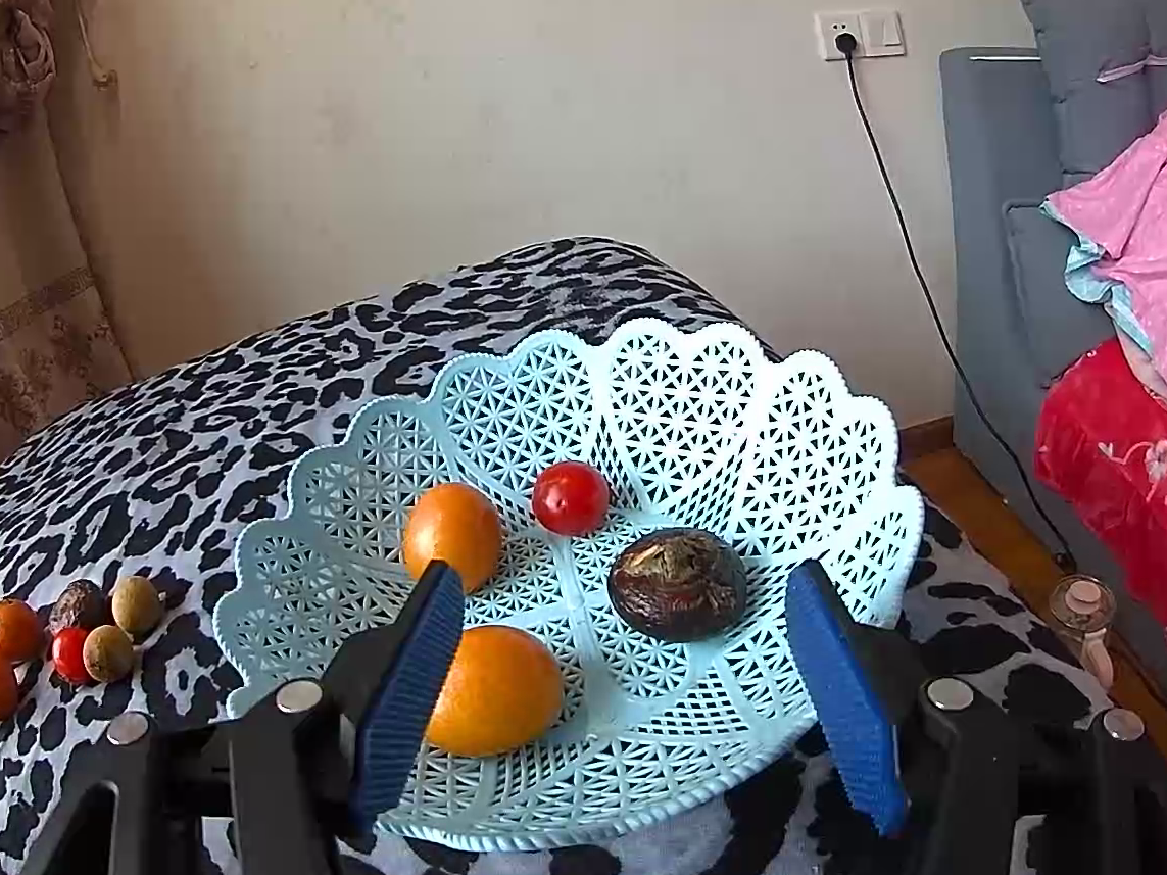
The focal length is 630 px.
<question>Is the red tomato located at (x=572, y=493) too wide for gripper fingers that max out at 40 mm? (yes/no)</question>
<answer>No</answer>
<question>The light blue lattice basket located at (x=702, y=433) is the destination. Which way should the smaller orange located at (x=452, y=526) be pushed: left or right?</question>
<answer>Right</answer>
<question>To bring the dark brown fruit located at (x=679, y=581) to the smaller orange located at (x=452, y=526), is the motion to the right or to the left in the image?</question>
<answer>Left</answer>
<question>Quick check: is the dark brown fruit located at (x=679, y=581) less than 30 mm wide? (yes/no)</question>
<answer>No</answer>
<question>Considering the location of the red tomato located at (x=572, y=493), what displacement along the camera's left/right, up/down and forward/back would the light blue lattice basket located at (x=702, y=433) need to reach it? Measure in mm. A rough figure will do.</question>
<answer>Left 51 mm, down 22 mm, back 15 mm</answer>
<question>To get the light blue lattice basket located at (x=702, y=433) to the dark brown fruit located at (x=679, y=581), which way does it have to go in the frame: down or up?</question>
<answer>Down</answer>
